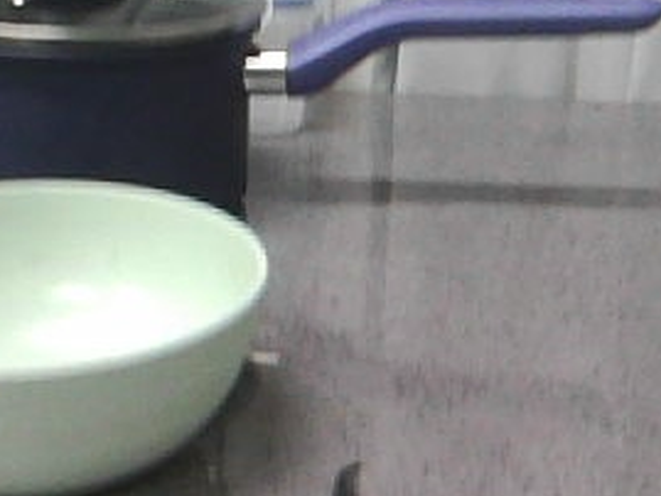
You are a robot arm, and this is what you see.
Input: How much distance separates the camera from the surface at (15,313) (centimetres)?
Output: Estimated at 39.5 centimetres.
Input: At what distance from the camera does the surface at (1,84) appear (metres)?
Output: Approximately 0.456 metres.
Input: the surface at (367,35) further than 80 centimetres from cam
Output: No.
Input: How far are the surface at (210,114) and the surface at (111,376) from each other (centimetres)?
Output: Approximately 22.3 centimetres.
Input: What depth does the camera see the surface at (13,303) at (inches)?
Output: Approximately 15.5 inches.
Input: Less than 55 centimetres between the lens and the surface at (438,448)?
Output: Yes.
